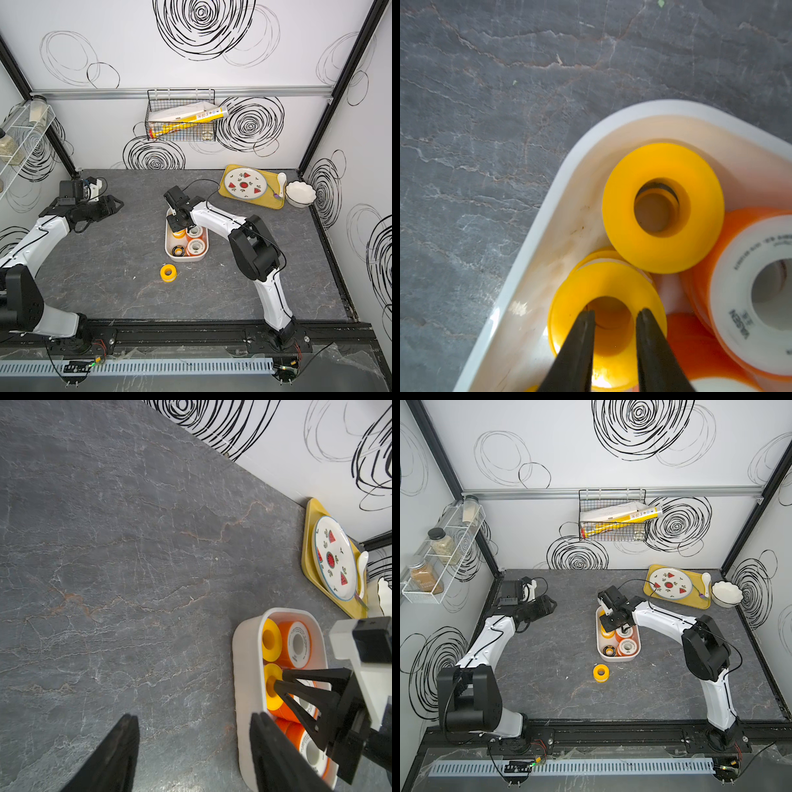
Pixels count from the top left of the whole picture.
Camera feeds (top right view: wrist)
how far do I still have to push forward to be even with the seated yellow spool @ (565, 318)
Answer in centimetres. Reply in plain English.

Ignoring sideways offset, the seated yellow spool @ (565, 318) is ahead of the fingertips along the tool axis by 0.8 centimetres.

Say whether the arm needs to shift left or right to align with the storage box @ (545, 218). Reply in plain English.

The storage box @ (545, 218) lies to the gripper's left.

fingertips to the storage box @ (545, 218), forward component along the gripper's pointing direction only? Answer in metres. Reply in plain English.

The along-axis distance from the fingertips to the storage box @ (545, 218) works out to 0.012 metres.

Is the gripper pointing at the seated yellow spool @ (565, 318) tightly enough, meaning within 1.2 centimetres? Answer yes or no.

No.

